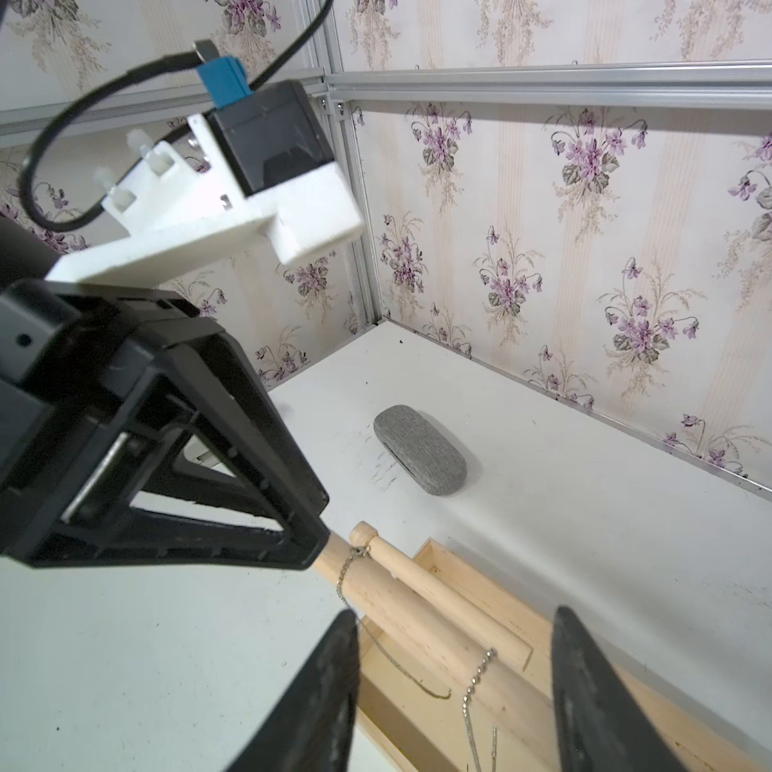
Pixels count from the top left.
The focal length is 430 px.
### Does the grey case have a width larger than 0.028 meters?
yep

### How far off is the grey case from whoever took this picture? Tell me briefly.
Somewhere near 0.535 meters.

